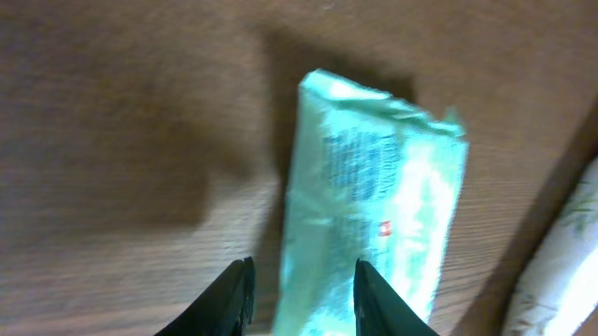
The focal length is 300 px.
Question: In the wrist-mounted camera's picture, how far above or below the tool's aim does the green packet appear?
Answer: up: 30 millimetres

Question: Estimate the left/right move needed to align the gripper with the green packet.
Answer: right: 27 millimetres

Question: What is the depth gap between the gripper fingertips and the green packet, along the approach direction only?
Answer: 18 millimetres

